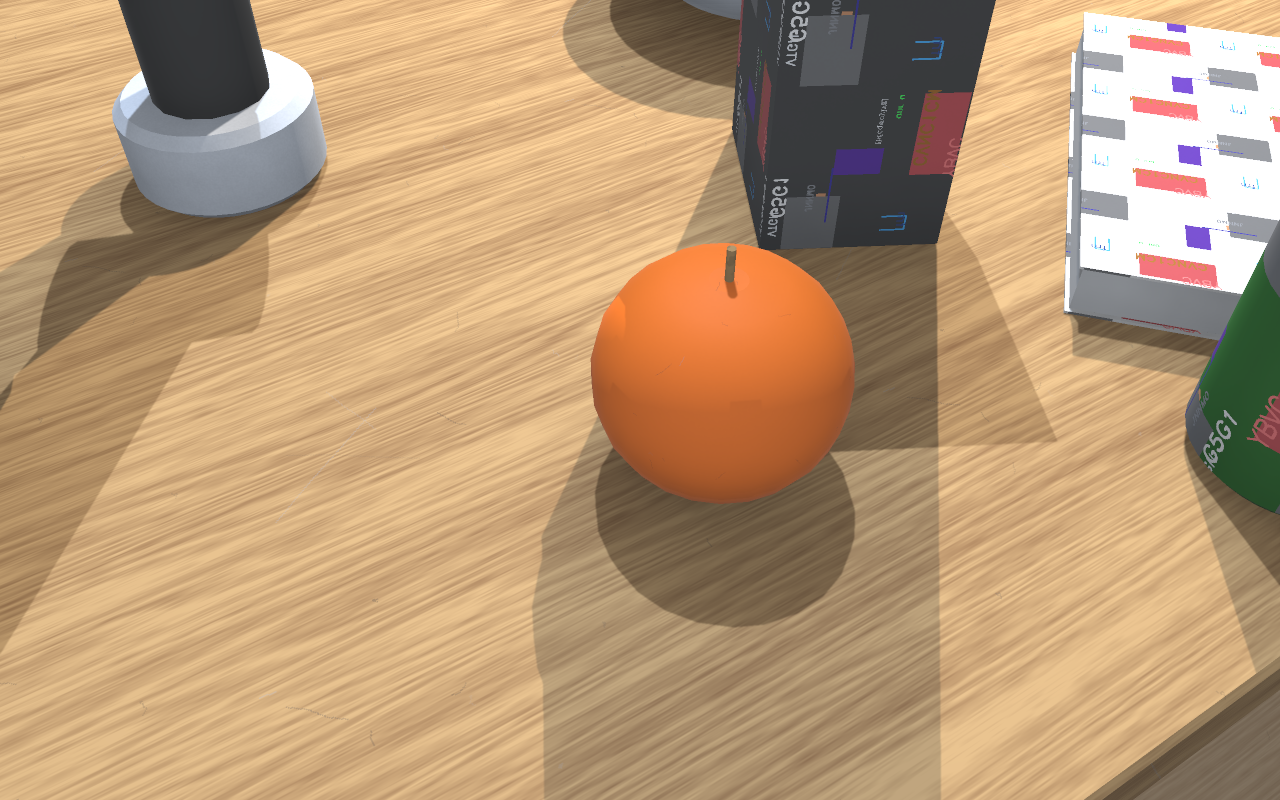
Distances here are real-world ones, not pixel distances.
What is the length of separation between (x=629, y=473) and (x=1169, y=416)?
0.171 m

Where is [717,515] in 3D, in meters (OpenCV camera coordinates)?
(0.022, 0.033, 0.329)

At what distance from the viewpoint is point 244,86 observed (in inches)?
16.15

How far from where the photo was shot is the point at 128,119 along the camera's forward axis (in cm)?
40.9

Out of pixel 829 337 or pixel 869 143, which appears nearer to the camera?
pixel 829 337

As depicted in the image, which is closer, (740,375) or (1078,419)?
(740,375)

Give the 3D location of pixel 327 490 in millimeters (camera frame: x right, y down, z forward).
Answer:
(-92, 27, 334)

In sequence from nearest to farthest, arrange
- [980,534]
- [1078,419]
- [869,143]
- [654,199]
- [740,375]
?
[740,375] < [980,534] < [1078,419] < [869,143] < [654,199]

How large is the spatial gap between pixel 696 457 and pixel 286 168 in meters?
0.219

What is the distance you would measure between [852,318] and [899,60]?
85mm

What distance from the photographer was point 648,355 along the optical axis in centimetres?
29.2

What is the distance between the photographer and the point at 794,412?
290 mm

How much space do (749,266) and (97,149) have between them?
0.299 m

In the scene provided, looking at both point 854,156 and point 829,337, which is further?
point 854,156

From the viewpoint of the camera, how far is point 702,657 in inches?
11.65

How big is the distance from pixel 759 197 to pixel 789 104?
0.044m

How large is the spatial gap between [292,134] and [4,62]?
0.184 meters

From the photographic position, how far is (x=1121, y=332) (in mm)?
385

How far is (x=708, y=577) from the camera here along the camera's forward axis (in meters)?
0.313

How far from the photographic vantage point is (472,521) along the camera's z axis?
327mm

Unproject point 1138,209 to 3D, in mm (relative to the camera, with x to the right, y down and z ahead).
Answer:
(175, -67, 400)

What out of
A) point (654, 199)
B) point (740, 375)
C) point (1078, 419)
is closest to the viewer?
point (740, 375)

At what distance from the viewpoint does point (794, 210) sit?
0.402 meters
